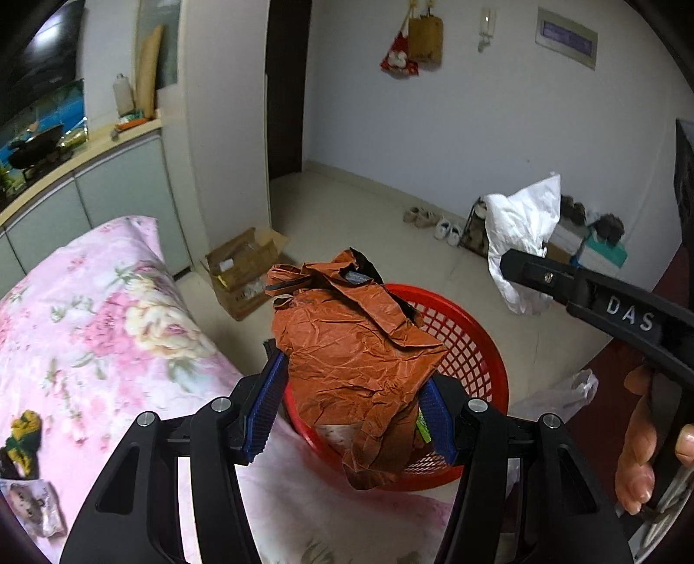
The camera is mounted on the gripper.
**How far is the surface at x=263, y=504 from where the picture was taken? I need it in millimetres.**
117 mm

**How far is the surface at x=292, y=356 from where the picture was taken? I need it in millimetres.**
105 mm

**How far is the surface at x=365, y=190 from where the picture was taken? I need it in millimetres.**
2010 mm

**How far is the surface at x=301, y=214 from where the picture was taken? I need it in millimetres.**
1675 mm

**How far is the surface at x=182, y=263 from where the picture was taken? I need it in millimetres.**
1134 mm

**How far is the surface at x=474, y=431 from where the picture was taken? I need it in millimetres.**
64 mm

